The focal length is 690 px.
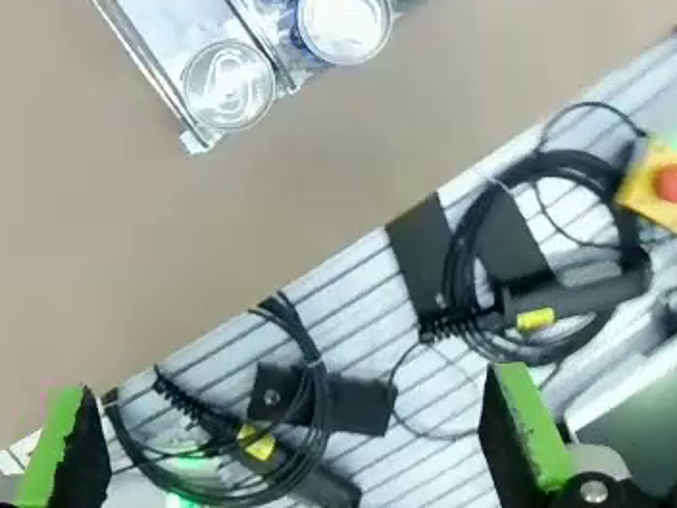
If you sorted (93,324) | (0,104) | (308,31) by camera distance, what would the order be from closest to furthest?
(308,31)
(0,104)
(93,324)

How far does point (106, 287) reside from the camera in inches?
20.57

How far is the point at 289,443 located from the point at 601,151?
0.457 m

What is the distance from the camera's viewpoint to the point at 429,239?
69.6 cm

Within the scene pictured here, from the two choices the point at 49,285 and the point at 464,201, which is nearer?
the point at 49,285

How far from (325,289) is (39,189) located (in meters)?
0.313

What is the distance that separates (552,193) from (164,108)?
42.4 centimetres

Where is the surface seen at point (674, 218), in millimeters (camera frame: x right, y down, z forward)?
(344, -33, 655)

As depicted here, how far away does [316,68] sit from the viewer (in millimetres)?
492

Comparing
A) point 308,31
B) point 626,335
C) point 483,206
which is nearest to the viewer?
point 308,31

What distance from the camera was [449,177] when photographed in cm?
53.8

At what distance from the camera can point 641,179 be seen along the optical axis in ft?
2.160

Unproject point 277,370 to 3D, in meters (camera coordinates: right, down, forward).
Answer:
(-0.062, 0.122, 0.716)

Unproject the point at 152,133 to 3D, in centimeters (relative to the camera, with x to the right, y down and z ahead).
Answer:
(-13.7, -8.9, 49.6)

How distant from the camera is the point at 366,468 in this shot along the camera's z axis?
2.502ft

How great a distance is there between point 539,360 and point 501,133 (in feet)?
1.012

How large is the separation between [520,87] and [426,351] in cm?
31.5

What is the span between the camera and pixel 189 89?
0.369 metres

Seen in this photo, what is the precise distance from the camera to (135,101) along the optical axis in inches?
19.20

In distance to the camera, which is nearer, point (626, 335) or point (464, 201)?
point (464, 201)

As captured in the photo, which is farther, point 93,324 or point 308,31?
point 93,324

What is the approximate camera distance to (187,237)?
0.521 metres

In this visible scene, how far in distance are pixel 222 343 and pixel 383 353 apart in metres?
0.171
